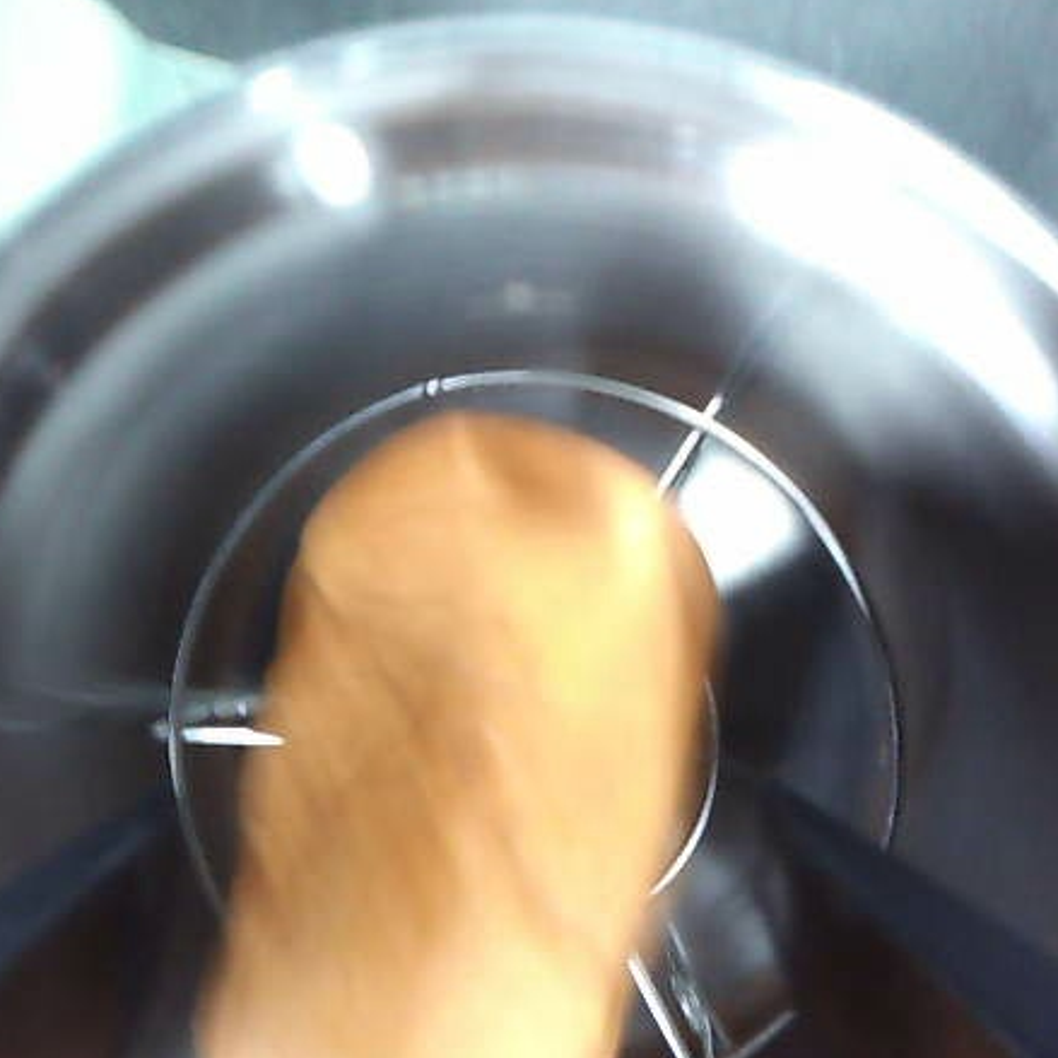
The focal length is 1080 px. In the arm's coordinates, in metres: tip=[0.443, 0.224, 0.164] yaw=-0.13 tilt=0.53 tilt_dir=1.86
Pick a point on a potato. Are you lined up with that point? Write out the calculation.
Potato: at (471, 782)
Spot straight below the gripper: (474, 823)
Offset right in the picture ≈ 0.003 m
Offset up in the picture ≈ 0.005 m
Picture right, in the arm's axes = (cos(yaw), sin(yaw)) = (cos(-0.13), sin(-0.13)) = (0.992, -0.130)
Picture up, in the arm's axes = (-sin(yaw), cos(yaw)) = (0.130, 0.992)
Move = offset right × picture right + offset up × picture up = 0.003 × (0.992, -0.130) + 0.005 × (0.130, 0.992) = (0.004, 0.005) m
New position = tip + move = (0.443, 0.224) + (0.004, 0.005) = (0.447, 0.229) m
Length of the move = √(0.004² + 0.005²) = 0.006 m
Lined up (within 0.02 m)? 0.006 < 0.02, so yes
